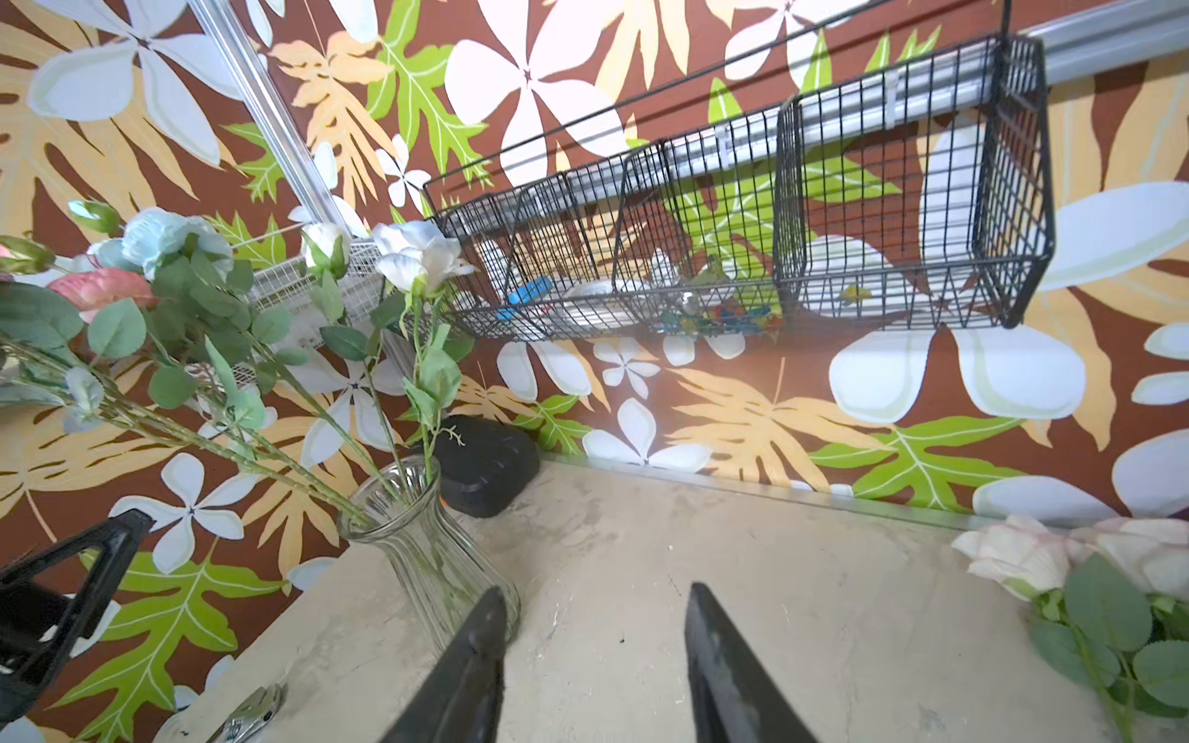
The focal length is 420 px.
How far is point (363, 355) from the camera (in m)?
0.438
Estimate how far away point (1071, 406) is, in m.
0.358
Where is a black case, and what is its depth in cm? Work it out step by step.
Pixel: (489, 465)
Edges: (470, 515), (498, 422)
Size in pixels = sqrt((498 - 470)^2 + (515 - 422)^2) = 97 px
Physical size: about 15.4 cm
Distance from the camera = focal length * physical size / size in pixels = 420 * 15.4 / 97 = 66.7 cm
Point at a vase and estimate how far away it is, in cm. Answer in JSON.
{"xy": [443, 566], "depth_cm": 40.8}
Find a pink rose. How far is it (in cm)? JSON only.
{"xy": [96, 287], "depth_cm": 29.9}
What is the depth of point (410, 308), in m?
0.374
